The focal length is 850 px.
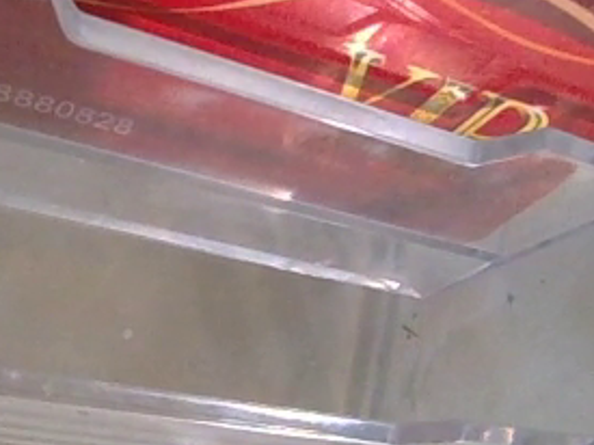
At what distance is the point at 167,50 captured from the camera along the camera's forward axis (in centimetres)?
7.9

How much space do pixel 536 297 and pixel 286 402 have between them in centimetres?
5.9

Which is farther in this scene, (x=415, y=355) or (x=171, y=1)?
(x=415, y=355)

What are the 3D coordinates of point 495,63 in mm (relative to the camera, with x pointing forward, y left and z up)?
(88, -20, 16)

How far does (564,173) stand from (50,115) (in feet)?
0.203

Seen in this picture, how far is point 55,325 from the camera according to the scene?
123 millimetres

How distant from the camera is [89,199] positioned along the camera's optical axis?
0.414ft

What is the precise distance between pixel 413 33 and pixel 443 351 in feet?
0.296

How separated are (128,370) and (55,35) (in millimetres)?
64

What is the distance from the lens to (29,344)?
12.1 cm

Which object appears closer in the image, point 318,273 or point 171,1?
point 171,1

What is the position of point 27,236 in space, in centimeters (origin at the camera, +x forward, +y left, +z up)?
(12.1, 4.0, -0.2)

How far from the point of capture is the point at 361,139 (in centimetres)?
9.8

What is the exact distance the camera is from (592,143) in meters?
0.103

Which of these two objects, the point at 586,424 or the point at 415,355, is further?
the point at 586,424

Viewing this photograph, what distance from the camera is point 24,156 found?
12.1cm

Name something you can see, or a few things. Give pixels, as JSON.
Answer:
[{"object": "clear case", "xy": [63, 344]}]

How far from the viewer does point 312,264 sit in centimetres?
14.6
